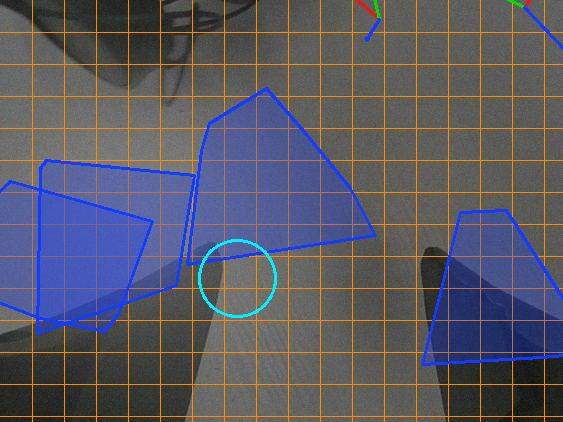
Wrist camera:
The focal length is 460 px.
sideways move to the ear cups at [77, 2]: Left by 0.103 m
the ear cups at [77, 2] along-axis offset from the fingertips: 0.102 m
